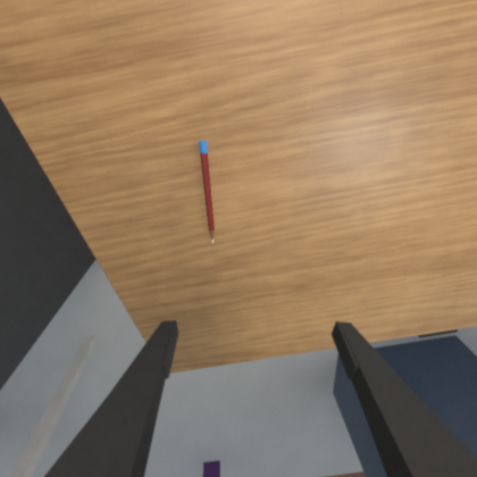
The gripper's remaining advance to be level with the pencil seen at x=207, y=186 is 18.5cm.
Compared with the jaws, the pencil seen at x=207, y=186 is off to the left.
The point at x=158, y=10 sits 24.2cm from the gripper's fingertips.
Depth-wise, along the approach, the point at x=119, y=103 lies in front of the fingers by 18.9cm.
